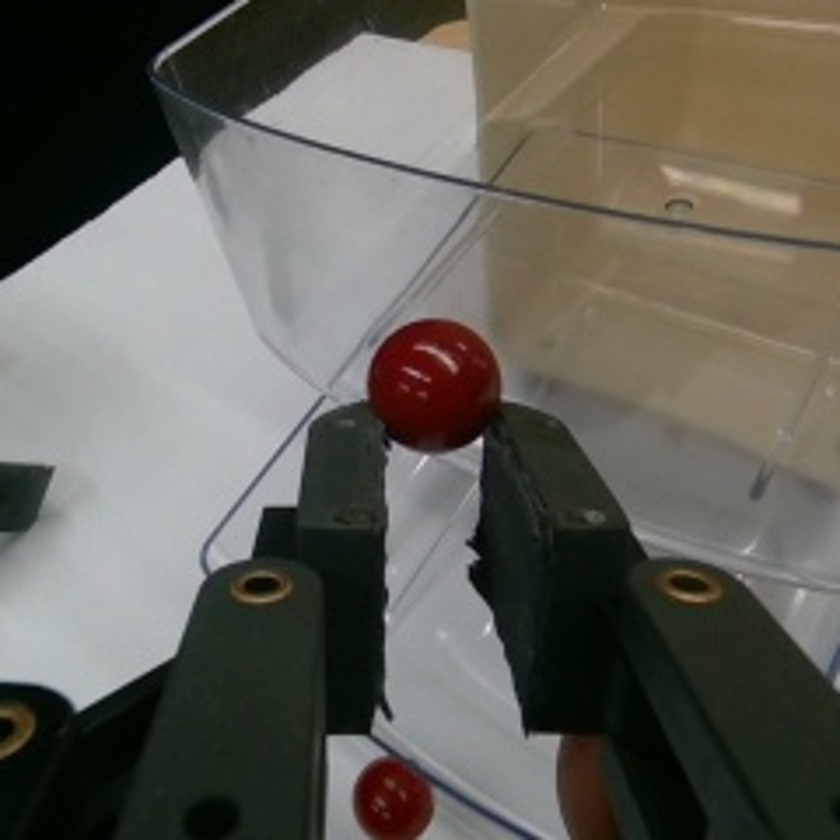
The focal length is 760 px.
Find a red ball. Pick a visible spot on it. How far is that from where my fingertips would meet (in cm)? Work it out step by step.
Where the fingertips would meet: pixel (429, 478), depth ≈ 11.2 cm
Red ball: pixel (393, 792), depth ≈ 15.4 cm
Forward = object depth - fingertip depth = 15.4 - 11.2 = 4.2 cm
Right of the fingertips ≈ -0.4 cm
Down from the fingertips ≈ 6.7 cm
Total distance = sqrt(forward^2 + right^2 + down^2) = sqrt(4.2^2 + (-0.4)^2 + 6.7^2) = 7.9 cm
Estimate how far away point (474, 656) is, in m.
0.210
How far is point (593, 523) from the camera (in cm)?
7.6
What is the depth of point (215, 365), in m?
0.310
